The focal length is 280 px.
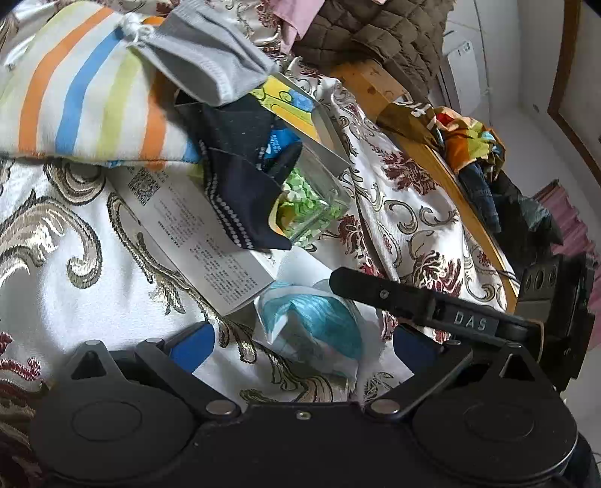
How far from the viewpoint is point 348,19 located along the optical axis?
669 millimetres

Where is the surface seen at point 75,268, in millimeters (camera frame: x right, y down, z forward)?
(-98, 4, 91)

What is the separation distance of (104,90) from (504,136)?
3451mm

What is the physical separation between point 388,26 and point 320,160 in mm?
633

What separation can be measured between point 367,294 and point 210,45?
18.2 cm

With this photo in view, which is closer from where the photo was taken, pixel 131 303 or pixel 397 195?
pixel 131 303

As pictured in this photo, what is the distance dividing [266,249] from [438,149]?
643 millimetres

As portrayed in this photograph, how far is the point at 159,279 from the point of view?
5.32 inches

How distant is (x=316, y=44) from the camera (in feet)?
2.300

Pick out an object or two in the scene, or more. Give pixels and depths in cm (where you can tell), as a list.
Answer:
- printed leaflet [195, 233]: 14.8 cm
- grey sock [210, 71]: 11.6 cm
- patterned bedspread [56, 285]
- striped cloth [83, 94]
- dark navy sock [240, 195]: 13.0 cm

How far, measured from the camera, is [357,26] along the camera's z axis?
0.673 metres

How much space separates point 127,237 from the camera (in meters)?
0.126

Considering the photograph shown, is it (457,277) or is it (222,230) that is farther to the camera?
(457,277)

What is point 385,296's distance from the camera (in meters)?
0.160

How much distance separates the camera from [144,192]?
140 millimetres

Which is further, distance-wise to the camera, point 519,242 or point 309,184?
point 519,242

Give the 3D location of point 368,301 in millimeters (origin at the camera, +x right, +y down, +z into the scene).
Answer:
(39, 25, 165)

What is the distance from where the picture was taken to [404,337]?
12.8 cm
